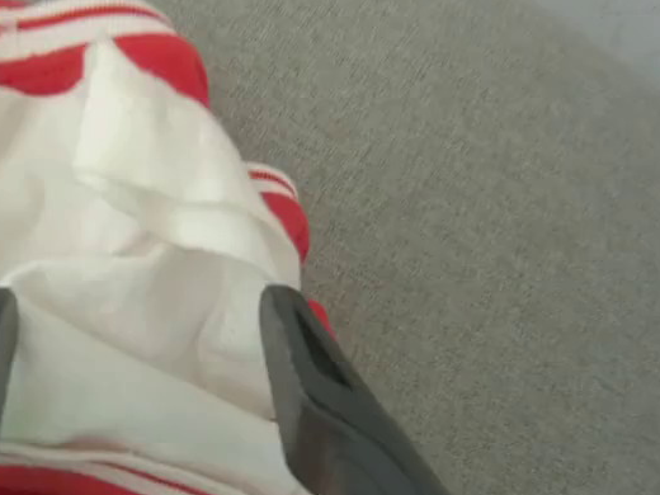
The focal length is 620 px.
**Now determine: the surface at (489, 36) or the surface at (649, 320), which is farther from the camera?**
The surface at (489, 36)

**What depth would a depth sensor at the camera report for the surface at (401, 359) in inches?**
Around 9 inches

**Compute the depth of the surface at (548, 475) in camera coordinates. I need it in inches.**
Around 9 inches

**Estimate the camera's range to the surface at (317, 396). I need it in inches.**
Around 3 inches

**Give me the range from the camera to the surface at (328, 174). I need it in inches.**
Around 10 inches

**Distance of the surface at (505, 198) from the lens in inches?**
Around 11 inches

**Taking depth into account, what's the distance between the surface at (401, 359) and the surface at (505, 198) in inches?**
Around 4 inches

